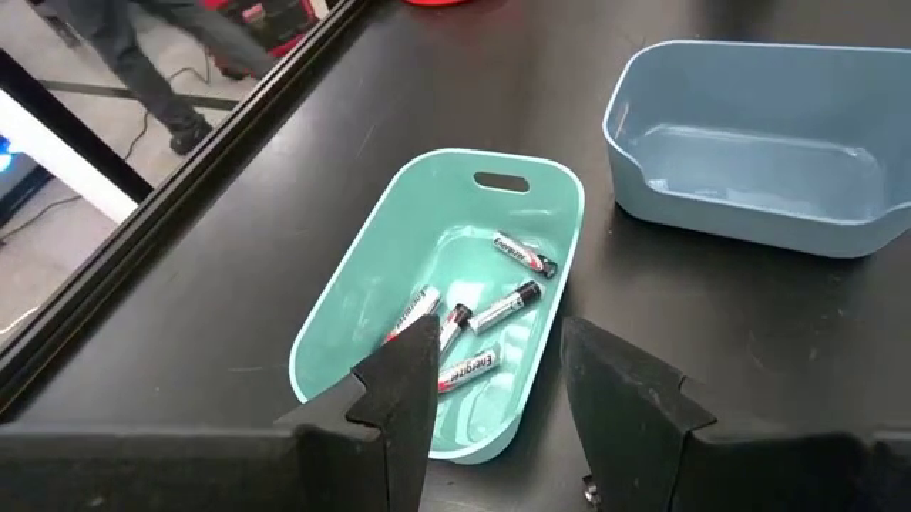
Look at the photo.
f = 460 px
- Does aligning the hand with the teal rectangular plastic tray seen at (342, 334) involve moving right? (Y/N)
- N
- distance from camera to the teal rectangular plastic tray seen at (342, 334)?
- around 228 mm
